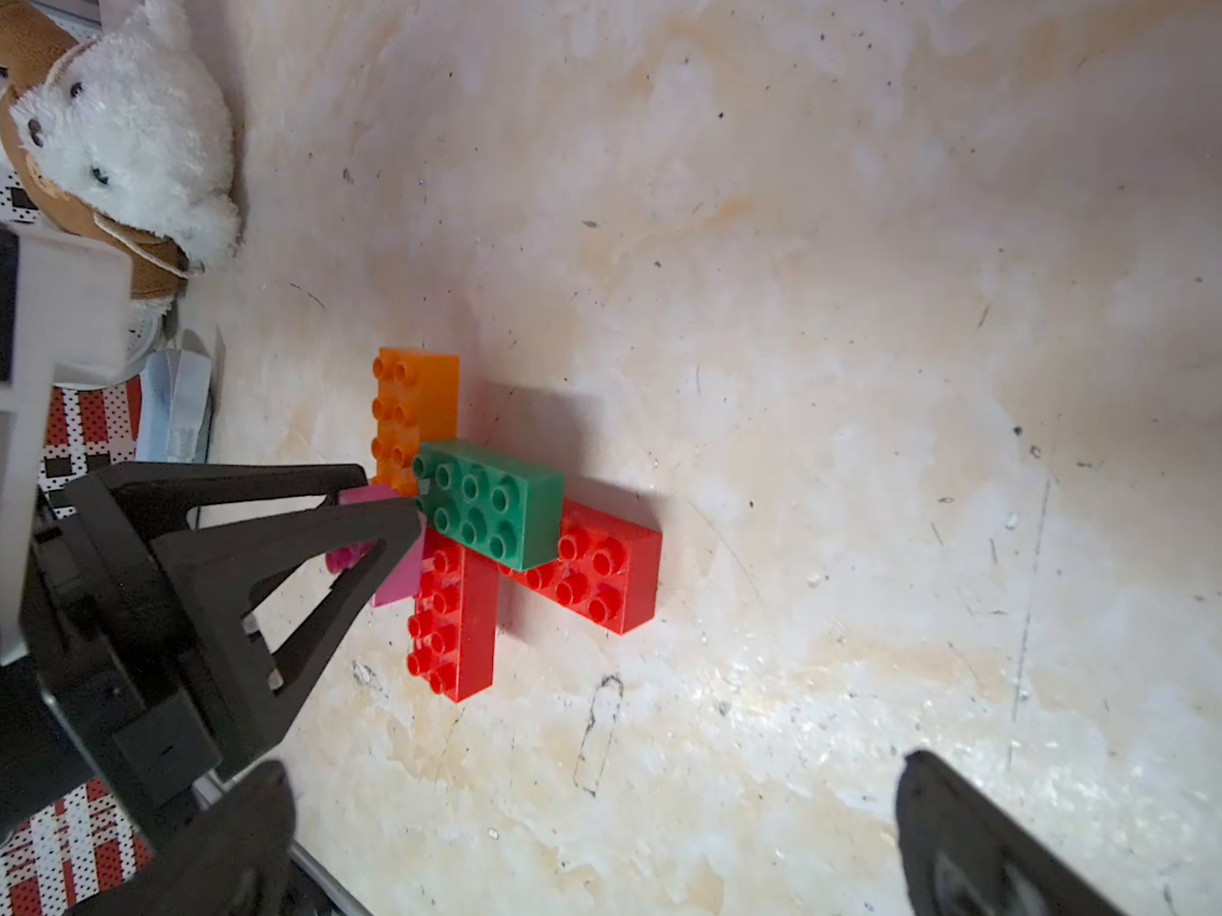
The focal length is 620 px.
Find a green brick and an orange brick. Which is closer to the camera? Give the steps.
Green brick: pixel (488, 497), depth ≈ 22.0 cm
Orange brick: pixel (415, 405), depth ≈ 24.9 cm
Compare the depths: 22.0 < 24.9
Answer: green brick
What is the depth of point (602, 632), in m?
0.245
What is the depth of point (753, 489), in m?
0.196
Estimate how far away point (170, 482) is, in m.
0.197
